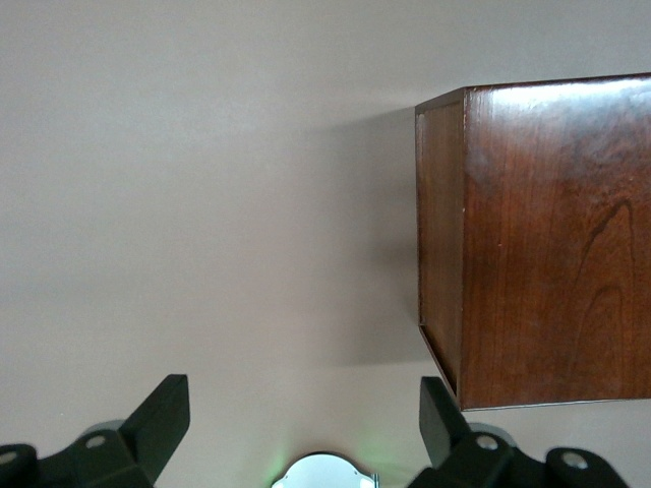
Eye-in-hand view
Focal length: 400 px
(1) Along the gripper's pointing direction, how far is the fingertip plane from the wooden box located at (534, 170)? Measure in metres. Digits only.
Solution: 0.220
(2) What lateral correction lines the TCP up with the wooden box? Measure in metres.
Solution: 0.205 right
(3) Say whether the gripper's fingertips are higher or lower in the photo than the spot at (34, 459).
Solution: higher
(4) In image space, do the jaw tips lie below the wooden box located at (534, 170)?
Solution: yes
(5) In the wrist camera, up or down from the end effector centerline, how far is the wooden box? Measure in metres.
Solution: 0.118 up
